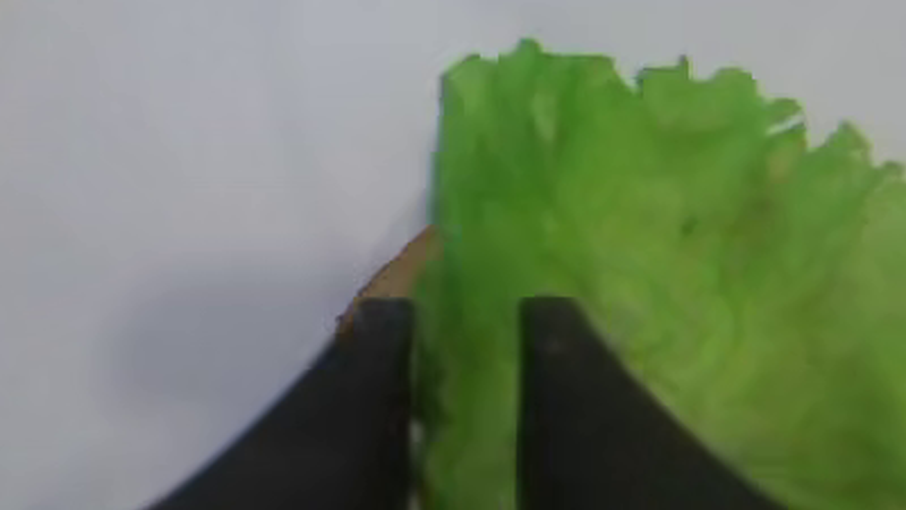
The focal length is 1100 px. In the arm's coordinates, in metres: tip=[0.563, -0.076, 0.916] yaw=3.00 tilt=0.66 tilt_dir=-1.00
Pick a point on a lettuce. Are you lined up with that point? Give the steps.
Lettuce: at (734, 302)
Where the gripper would land if it went straight down: (664, 342)
Offset right in the picture ≈ 0.018 m
Offset up in the picture ≈ 0.008 m
Picture right, in the arm's axes = (cos(yaw), sin(yaw)) = (cos(3.00), sin(3.00)) = (-0.990, 0.141)
Picture up, in the arm's axes = (-sin(yaw), cos(yaw)) = (-0.141, -0.990)
Move = offset right * picture right + offset up * picture up = 0.018 * (-0.990, 0.141) + 0.008 * (-0.141, -0.990) = (-0.019, -0.005) m
New position = tip + move = (0.563, -0.076) + (-0.019, -0.005) = (0.544, -0.081) m
Length of the move = sqrt((-0.019)^2 + (-0.005)^2) = 0.01965 m
Lined up (within 0.02 m)? 0.01965 < 0.02, so yes
